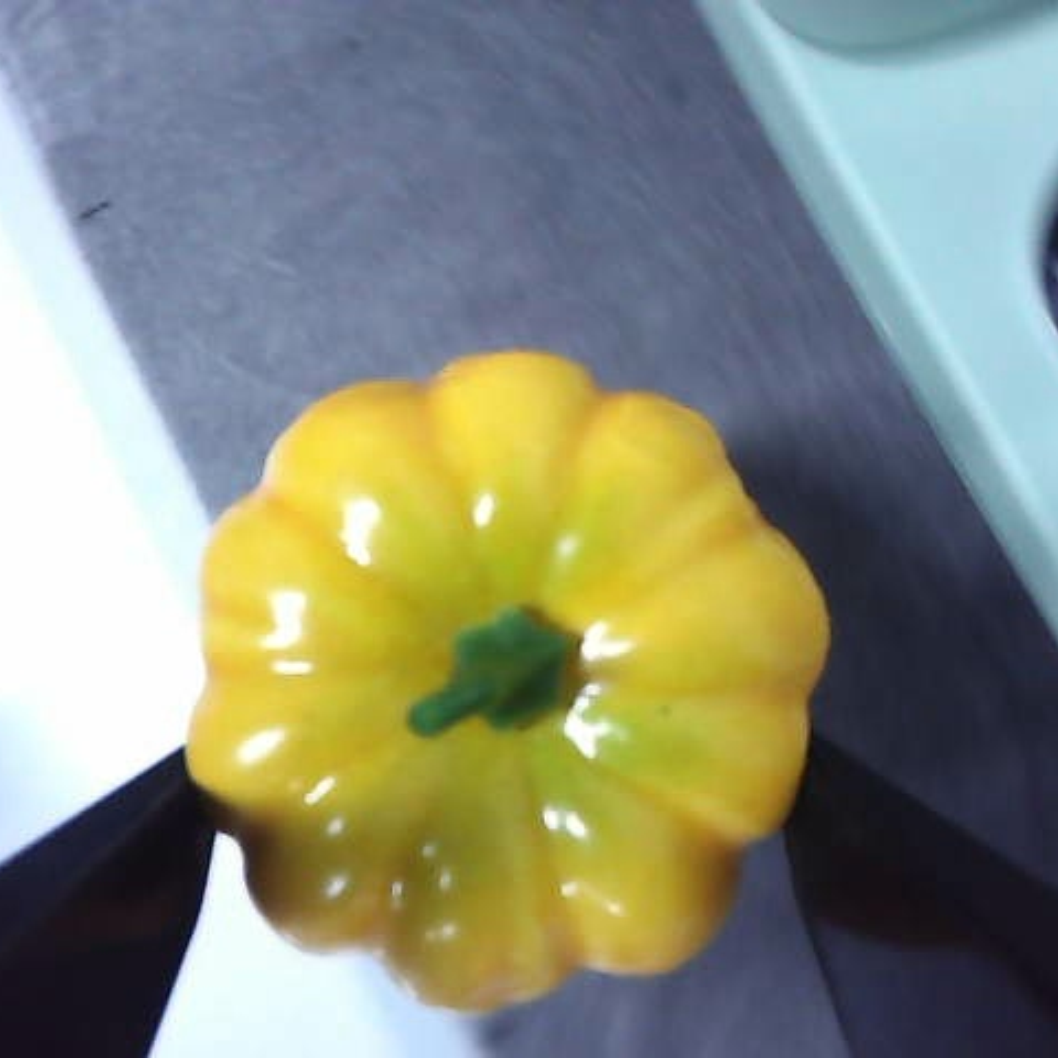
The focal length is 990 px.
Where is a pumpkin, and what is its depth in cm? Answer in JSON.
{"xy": [505, 673], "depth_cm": 10.3}
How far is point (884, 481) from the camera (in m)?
0.215
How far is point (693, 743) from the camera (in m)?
0.105
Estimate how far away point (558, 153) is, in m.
0.231
